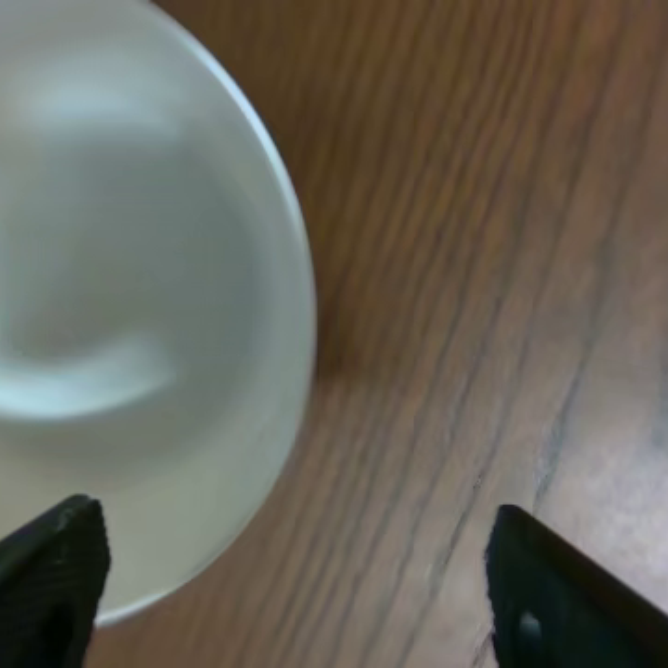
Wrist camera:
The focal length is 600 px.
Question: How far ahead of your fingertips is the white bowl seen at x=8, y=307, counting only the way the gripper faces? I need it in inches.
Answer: 2.5

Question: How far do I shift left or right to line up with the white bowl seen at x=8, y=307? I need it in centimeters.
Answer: left 7.0

